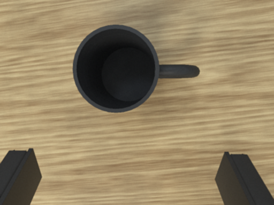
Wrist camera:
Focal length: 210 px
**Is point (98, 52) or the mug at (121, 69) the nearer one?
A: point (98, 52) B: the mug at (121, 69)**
A

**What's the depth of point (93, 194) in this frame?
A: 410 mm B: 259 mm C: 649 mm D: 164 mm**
B

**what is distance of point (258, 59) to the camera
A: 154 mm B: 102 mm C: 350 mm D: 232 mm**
D

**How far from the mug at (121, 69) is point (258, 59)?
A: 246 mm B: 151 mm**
B

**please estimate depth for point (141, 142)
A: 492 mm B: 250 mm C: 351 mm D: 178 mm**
B

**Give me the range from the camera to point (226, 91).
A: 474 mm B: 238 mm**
B

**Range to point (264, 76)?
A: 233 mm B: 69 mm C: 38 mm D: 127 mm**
A

